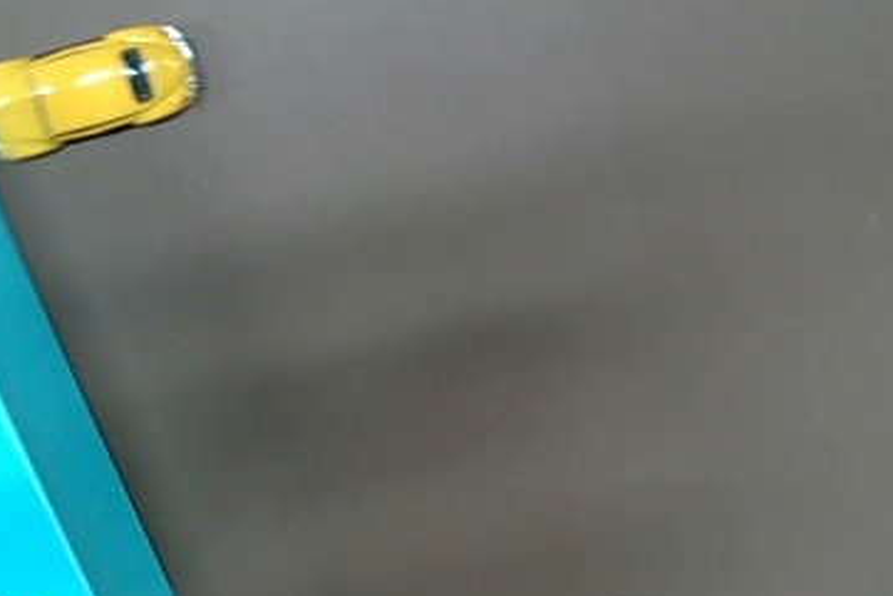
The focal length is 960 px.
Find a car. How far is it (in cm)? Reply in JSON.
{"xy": [88, 90], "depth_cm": 46.7}
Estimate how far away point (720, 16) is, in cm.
48.4
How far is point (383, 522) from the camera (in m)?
0.546
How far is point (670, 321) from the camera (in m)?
0.521
